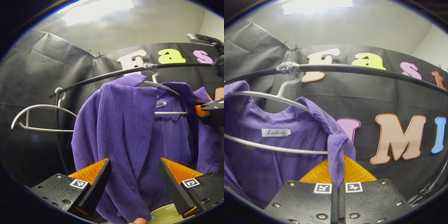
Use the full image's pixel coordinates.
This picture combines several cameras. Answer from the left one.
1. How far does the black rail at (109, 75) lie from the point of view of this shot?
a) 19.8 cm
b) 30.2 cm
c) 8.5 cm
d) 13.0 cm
b
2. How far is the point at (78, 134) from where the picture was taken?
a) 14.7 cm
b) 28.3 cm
a
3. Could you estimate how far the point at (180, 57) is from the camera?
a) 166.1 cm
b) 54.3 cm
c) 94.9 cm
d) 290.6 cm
b
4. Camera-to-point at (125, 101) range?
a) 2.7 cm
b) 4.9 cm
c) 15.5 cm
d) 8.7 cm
c
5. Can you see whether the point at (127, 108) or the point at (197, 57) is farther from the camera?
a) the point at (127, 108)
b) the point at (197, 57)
b
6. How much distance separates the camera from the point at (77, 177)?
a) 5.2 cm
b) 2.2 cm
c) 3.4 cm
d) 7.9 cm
d
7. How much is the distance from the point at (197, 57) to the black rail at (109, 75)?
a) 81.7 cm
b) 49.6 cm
a
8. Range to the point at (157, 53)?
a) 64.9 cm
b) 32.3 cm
a
